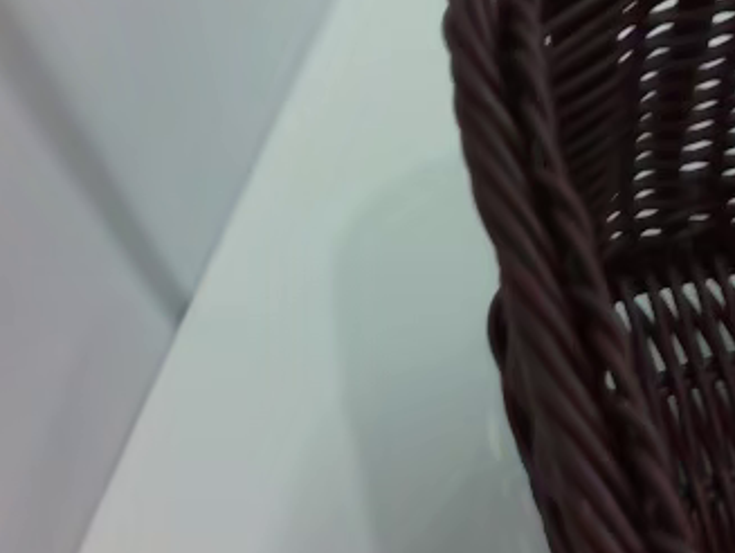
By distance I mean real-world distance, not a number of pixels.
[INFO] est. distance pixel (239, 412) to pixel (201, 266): 4.5 centimetres
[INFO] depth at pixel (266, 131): 41.6 centimetres
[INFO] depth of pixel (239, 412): 38.3 centimetres
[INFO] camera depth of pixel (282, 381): 38.6 centimetres
